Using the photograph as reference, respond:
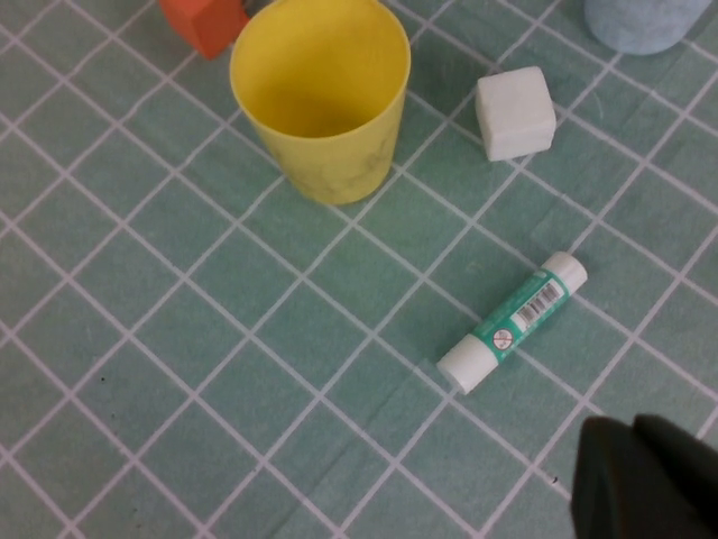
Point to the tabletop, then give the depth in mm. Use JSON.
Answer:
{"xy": [169, 372], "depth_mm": 342}

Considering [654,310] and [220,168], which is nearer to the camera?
[654,310]

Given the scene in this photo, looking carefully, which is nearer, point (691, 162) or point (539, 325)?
point (539, 325)

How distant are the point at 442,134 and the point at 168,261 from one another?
0.540 feet

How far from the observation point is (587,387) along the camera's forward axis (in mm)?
324

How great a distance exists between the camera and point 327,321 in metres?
0.34

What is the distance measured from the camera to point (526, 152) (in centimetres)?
36.4

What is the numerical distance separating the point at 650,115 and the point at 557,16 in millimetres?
81

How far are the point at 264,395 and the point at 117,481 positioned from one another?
0.08m

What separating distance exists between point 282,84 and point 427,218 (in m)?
0.10

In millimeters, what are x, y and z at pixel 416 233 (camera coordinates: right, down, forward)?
(35, -25, 358)

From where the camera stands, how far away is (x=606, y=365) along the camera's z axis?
0.33 m

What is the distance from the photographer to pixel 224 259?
361mm

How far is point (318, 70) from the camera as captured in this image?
0.35m

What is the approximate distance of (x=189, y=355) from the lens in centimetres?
34.5

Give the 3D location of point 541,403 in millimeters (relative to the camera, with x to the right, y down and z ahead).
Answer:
(90, 59, 323)

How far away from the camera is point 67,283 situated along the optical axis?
36.3cm

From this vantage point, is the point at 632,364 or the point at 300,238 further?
the point at 300,238
